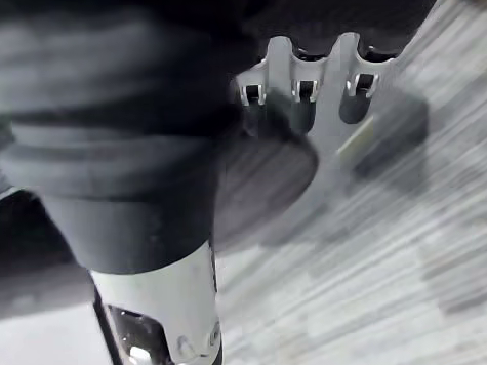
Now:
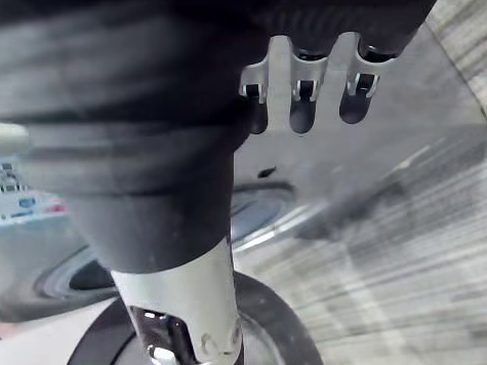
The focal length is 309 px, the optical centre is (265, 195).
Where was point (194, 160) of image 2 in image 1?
on the gripper
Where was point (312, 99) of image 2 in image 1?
on the gripper
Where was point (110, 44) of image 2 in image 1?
on the gripper
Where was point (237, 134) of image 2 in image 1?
on the gripper
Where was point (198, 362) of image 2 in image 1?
on the gripper
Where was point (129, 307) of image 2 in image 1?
on the gripper
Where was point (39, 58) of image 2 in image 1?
on the gripper
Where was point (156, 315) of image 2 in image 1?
on the gripper
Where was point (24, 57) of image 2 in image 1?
on the gripper
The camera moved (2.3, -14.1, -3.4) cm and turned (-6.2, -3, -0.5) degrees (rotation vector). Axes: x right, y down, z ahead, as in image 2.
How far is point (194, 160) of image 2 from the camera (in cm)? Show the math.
In image 1: it moves with the camera, so can't triangulate
Estimated depth ≈ 5.8 cm
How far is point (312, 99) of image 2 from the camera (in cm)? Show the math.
In image 1: it moves with the camera, so can't triangulate
Estimated depth ≈ 15.0 cm
